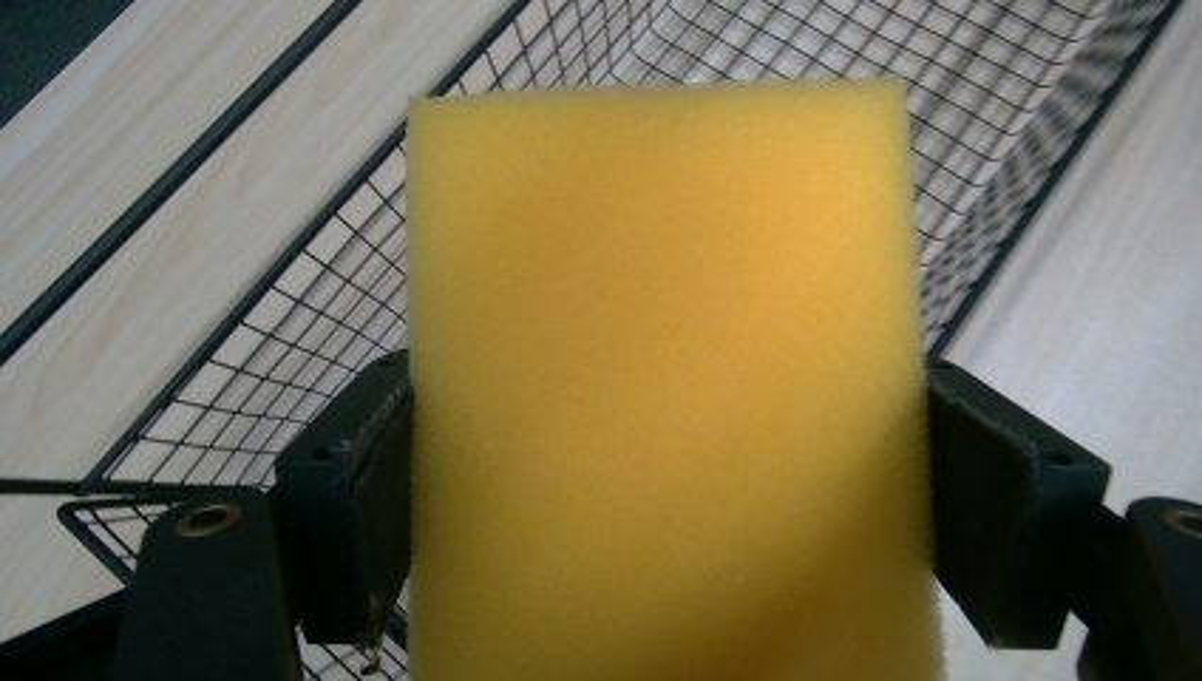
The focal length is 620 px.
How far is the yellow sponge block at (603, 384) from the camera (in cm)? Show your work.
Physical size ≈ 6.8 cm
Opposite edges: (411, 387), (921, 381)
Apparent size = √((921 − 411)² + (387 − 381)²) = 510 px
Depth = focal length × physical size ÷ apparent size = 620 × 6.8 ÷ 510 = 8.3 cm
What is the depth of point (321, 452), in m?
0.067
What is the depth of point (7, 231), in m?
0.256
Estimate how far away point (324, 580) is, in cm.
6.8
